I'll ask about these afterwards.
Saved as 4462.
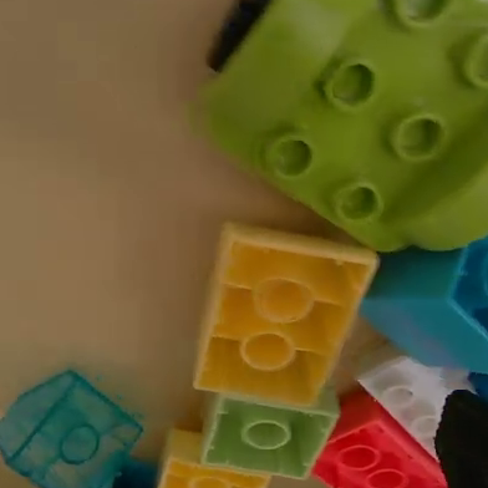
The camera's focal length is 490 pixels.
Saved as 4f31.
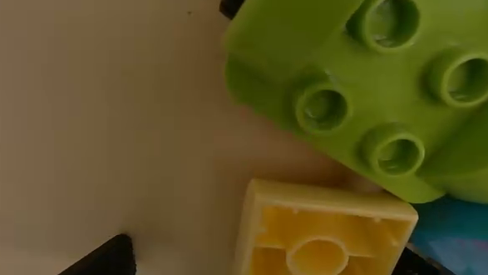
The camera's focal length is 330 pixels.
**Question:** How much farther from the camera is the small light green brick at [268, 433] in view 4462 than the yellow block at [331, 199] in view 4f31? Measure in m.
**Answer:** 0.077

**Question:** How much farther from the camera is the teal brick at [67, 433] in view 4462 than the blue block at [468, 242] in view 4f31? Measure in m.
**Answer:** 0.095

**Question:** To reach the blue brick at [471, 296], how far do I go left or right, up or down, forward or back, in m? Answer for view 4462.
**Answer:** 0.055 right / 0.018 up / 0.017 forward

